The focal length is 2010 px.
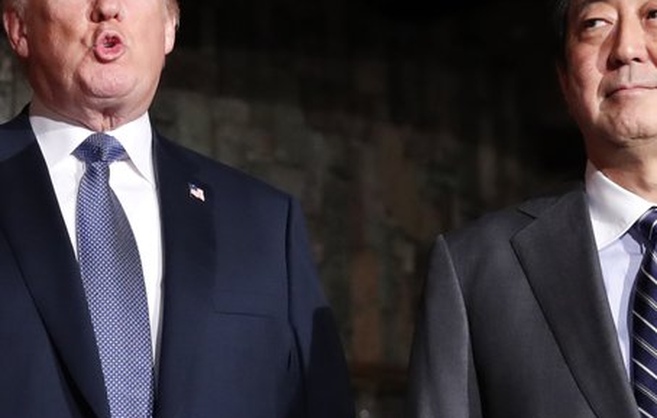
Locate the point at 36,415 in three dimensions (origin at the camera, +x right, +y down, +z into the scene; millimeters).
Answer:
(-335, 238, 2311)

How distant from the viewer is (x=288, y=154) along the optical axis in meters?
6.00

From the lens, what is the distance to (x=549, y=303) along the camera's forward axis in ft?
7.71

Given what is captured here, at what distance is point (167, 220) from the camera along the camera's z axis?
8.09 feet

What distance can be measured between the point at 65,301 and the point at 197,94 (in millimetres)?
3408

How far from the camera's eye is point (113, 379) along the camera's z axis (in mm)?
2341

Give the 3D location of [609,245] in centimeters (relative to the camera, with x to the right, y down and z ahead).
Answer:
(34, 4, 239)

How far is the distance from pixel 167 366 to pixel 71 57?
40cm

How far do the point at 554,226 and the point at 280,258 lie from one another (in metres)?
0.37

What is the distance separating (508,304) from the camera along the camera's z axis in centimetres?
237

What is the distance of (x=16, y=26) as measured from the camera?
100.0 inches

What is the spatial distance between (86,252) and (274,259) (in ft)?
0.88

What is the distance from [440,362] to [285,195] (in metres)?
0.39

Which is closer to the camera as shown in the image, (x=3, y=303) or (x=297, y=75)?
(x=3, y=303)

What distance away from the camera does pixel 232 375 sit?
2.43 m

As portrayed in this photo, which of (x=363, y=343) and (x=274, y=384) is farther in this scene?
(x=363, y=343)

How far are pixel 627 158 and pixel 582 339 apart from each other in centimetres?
23

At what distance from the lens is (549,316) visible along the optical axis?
2.34 meters

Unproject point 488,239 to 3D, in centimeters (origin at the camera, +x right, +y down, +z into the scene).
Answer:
(19, 4, 243)

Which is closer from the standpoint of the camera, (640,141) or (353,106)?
(640,141)

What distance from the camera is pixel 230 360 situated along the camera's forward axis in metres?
2.43
